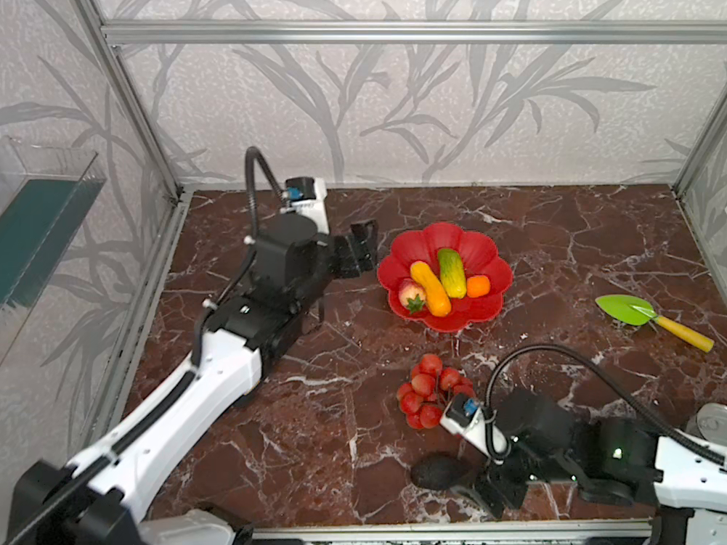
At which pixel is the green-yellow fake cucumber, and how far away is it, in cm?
(451, 265), 104.4 cm
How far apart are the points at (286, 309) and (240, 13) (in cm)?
61.5
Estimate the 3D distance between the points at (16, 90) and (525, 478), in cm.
89.1
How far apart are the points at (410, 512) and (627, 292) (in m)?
0.593
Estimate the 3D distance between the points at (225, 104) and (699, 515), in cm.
105.3
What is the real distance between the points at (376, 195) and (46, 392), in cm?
71.7
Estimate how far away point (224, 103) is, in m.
1.100
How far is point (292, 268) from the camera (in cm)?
59.3
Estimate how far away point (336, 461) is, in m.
0.856
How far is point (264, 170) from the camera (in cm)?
65.3
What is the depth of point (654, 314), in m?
1.002
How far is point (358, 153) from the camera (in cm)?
121.2
